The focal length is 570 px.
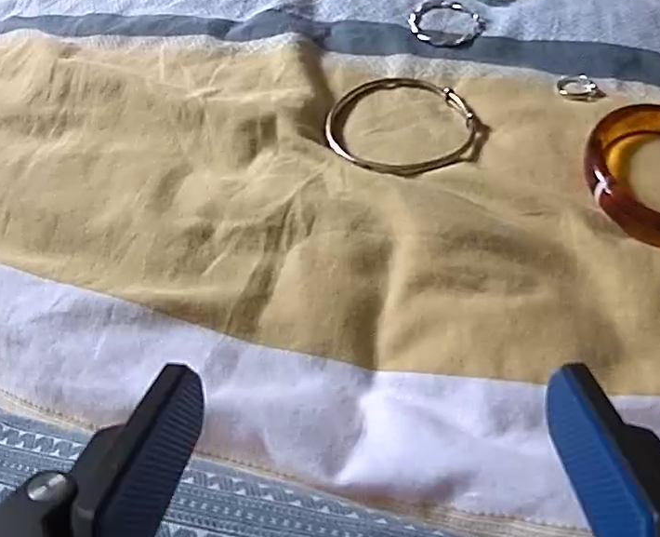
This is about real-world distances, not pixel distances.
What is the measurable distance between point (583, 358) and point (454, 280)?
53 mm

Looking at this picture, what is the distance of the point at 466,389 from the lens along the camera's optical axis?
179 mm

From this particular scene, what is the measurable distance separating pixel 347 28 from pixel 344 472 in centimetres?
23.6

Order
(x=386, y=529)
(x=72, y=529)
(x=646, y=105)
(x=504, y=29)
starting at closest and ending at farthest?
(x=72, y=529)
(x=386, y=529)
(x=646, y=105)
(x=504, y=29)

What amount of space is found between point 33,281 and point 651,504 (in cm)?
23.7

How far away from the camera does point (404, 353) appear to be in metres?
0.19

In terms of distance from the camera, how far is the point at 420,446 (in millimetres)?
171

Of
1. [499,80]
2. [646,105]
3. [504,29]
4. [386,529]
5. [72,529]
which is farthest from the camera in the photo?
[504,29]

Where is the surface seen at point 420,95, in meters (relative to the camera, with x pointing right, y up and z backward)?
(0.043, 0.083, -0.264)

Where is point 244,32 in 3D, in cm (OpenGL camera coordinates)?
(-5.1, 13.5, -30.7)

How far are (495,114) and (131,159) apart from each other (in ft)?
0.57

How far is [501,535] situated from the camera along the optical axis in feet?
0.49

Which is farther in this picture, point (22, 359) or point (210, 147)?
point (210, 147)

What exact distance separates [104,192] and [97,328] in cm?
7.4

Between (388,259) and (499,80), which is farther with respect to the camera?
(499,80)

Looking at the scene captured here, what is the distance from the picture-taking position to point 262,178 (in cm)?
24.3

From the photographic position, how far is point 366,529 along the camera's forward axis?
5.69 inches

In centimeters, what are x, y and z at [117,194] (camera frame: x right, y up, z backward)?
(-9.9, 3.3, -25.2)

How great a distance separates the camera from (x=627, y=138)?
0.735ft

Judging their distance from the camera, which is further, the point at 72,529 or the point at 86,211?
the point at 86,211

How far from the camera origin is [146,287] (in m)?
0.22

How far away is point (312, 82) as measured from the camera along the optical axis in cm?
27.3

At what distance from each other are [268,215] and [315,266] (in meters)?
0.03
